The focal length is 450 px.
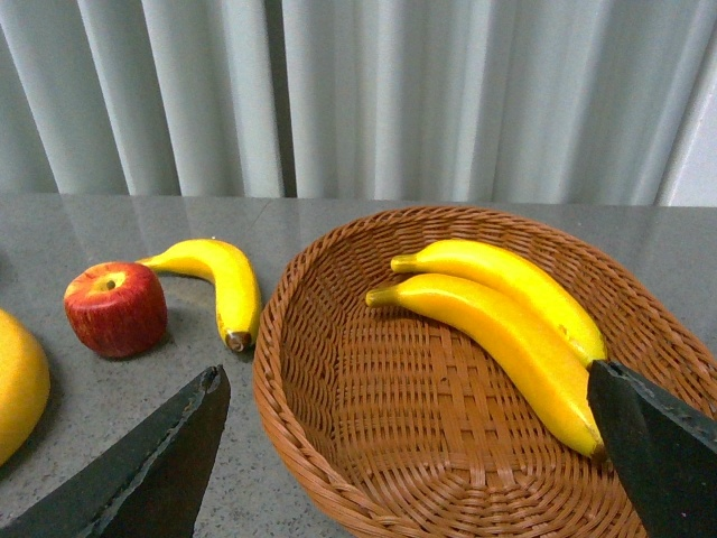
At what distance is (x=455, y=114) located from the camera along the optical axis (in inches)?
23.41

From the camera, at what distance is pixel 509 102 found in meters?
0.585

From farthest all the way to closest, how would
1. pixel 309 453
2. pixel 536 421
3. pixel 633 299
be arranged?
1. pixel 633 299
2. pixel 536 421
3. pixel 309 453

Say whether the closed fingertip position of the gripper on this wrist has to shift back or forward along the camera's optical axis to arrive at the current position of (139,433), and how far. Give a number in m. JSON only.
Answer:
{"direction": "back", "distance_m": 0.026}

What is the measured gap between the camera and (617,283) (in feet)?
1.058

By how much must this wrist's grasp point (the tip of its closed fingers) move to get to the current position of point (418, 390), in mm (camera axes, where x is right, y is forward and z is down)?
(32, 202, 56)

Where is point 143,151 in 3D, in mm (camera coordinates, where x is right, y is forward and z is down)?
(-309, 638, -176)

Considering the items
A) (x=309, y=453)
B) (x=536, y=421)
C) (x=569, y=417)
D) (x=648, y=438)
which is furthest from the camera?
(x=536, y=421)

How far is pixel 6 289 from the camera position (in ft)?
1.428

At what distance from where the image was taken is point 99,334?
32.2cm

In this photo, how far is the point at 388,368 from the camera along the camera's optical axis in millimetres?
321

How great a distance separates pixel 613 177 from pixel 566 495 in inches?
20.52

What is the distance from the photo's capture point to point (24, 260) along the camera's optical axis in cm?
48.5

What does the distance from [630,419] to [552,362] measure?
0.199m

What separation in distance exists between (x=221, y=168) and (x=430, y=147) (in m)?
0.306

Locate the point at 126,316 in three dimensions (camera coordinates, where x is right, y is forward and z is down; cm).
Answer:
(-17.1, 32.5, 3.1)

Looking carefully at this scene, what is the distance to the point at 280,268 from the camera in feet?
1.524

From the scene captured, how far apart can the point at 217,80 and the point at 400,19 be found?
0.253 m

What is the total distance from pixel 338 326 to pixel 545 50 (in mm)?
442

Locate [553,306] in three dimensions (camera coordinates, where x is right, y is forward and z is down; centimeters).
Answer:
(14.1, 32.1, 2.3)

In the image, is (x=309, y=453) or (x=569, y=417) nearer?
(x=309, y=453)

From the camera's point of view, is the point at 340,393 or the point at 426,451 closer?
the point at 426,451

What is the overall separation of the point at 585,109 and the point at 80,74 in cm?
67.1

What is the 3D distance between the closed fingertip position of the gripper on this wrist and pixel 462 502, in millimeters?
169

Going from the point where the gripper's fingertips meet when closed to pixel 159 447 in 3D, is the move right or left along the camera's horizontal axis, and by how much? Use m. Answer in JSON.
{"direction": "left", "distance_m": 0.040}

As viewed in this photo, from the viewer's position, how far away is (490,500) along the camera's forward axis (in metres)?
0.232

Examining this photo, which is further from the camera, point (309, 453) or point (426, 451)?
point (426, 451)
